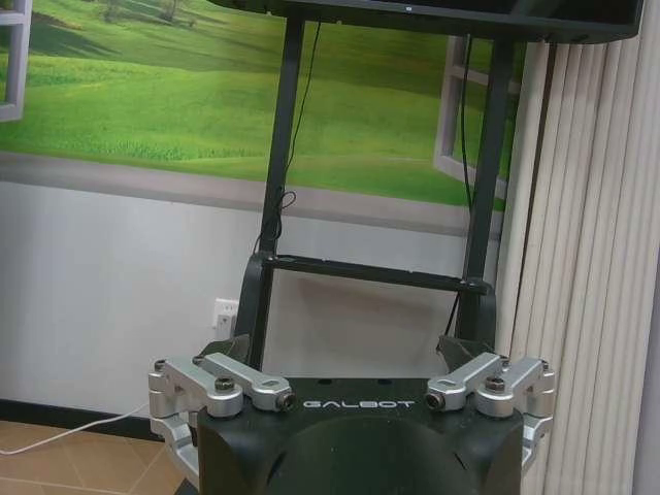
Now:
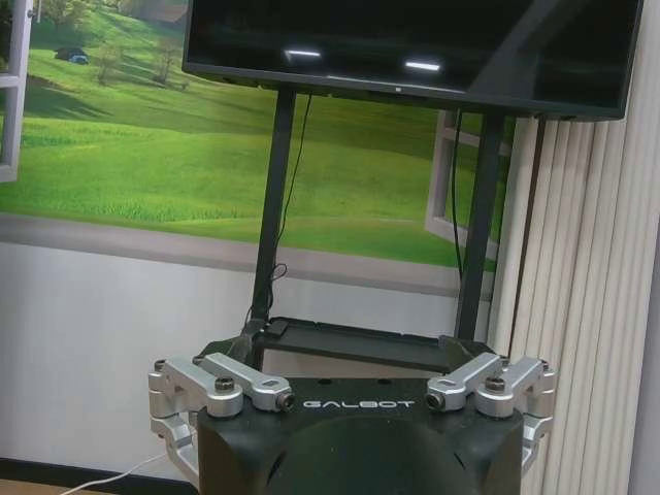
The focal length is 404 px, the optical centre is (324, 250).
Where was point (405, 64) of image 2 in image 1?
out of view
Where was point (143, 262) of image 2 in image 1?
[149, 202]
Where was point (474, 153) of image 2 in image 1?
[483, 90]
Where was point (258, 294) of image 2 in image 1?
[266, 222]
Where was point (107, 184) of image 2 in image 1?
[113, 122]
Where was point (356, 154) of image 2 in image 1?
[364, 92]
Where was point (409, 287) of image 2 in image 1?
[418, 226]
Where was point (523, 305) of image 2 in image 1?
[534, 236]
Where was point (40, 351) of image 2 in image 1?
[45, 292]
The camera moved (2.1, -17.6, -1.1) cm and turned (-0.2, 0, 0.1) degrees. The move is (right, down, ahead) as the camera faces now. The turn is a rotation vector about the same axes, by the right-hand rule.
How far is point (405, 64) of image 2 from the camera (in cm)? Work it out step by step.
Same point in image 1: out of view, so can't triangulate
Depth by eye ≈ 87.0 cm
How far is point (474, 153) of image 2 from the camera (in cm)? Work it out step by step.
Same point in image 1: (483, 90)
Lens distortion: small
With the camera's turn undone = (483, 90) rotated by (0.2, 0, -0.1) degrees = (483, 88)
Shift in y = 88 - 153 = -65 px
Pixels from centre = 88 - 250 = -162 px
Depth = (focal length · move down - pixels from centre · move ahead) / shift = (404 · (-17.6) - (-162) · (-1.1)) / (-65) = (-7110.4 - 178.2) / (-65) = -7288.6 / (-65) = 112.1 cm
